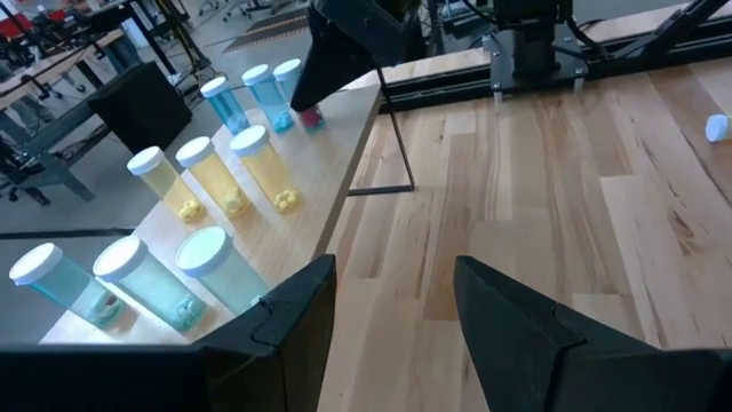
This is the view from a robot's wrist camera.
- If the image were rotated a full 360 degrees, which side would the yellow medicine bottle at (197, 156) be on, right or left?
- left
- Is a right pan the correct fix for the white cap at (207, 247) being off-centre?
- no
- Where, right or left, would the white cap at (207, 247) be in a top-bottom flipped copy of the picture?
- left
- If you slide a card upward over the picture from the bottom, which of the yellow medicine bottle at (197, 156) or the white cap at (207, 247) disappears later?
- the yellow medicine bottle
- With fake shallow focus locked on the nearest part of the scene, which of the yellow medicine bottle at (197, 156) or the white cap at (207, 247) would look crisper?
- the white cap
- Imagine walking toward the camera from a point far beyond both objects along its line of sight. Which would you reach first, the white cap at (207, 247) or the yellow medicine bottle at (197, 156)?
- the yellow medicine bottle
